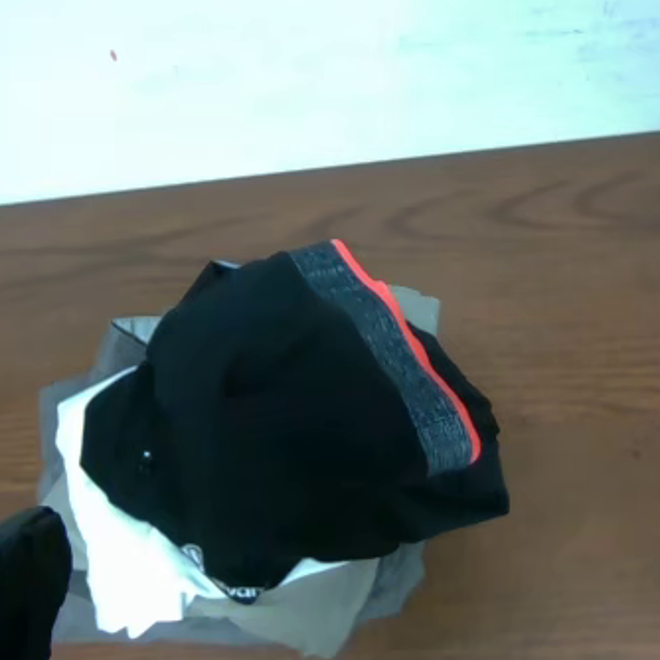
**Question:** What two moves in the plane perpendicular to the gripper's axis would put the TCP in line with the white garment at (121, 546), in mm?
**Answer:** Move the gripper 157 mm to the left and 238 mm down.

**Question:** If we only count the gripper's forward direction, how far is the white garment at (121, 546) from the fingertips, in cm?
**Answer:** Close to 22.5 cm.

